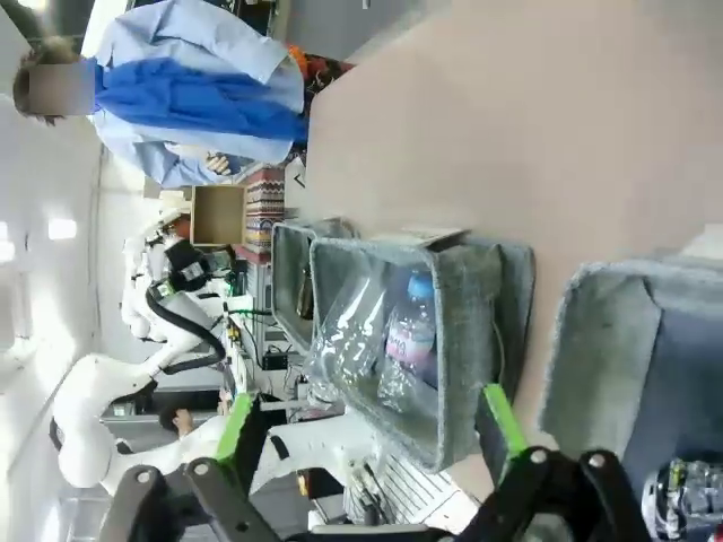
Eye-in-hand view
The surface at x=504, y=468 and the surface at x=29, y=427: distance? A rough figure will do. 367 centimeters
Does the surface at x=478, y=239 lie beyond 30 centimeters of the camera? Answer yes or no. yes
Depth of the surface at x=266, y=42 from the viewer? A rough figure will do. 89 centimeters
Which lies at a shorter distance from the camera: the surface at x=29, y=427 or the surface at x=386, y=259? the surface at x=386, y=259
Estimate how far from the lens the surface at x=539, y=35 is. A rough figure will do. 32 centimeters
